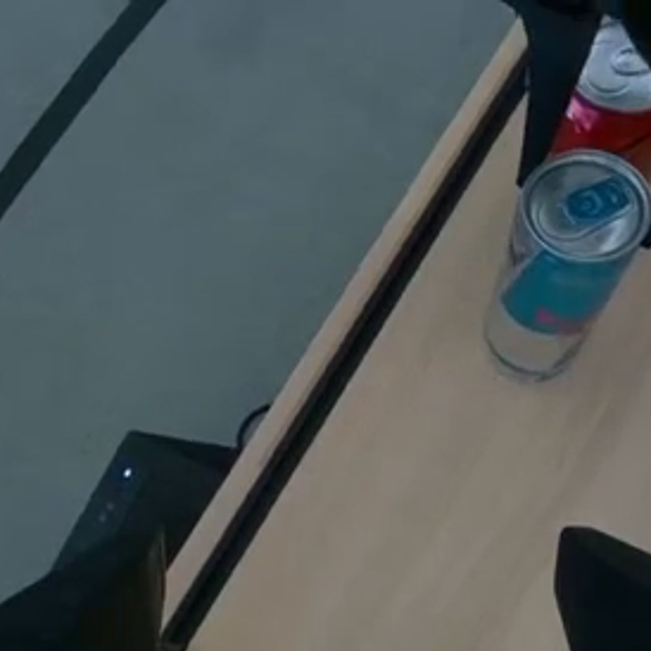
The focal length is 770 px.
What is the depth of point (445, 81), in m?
1.538
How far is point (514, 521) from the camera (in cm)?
40.7
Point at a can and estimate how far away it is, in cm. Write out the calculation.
Location: (583, 200)
Endpoints: (515, 238), (611, 289)
Size in pixels = √((611 - 515)² + (289 - 238)²) = 109 px
True size ≈ 4.7 cm
Distance = focal length × true size / size in pixels = 770 × 4.7 / 109 = 33.2 cm
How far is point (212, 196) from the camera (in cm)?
152.2
